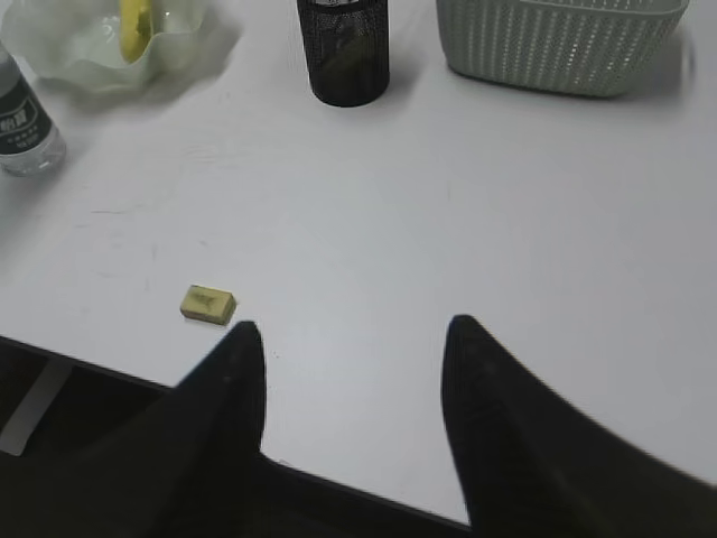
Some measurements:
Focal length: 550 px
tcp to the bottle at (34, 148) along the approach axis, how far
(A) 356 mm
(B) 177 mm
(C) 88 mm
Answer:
A
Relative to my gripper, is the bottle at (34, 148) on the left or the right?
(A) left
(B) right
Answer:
A
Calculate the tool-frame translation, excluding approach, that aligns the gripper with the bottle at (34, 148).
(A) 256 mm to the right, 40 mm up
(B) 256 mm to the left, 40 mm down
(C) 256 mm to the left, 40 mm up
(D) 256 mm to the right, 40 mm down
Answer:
B
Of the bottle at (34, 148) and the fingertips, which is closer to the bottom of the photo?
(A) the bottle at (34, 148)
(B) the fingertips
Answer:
B
